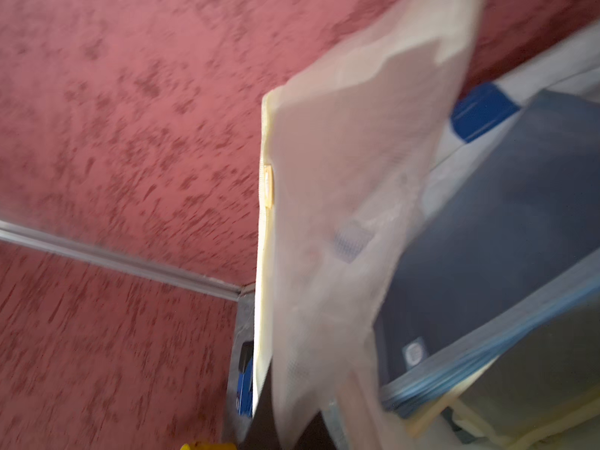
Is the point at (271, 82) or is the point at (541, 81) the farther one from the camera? the point at (271, 82)
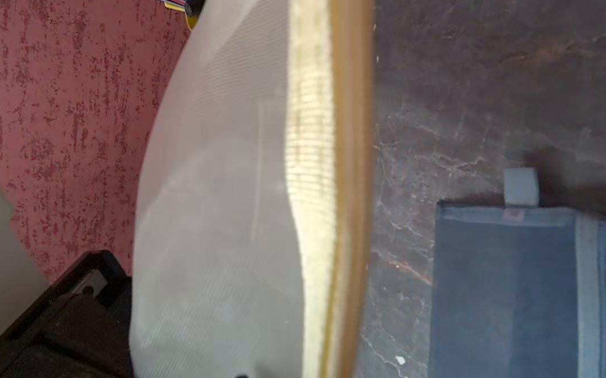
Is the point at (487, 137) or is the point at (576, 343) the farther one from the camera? the point at (487, 137)
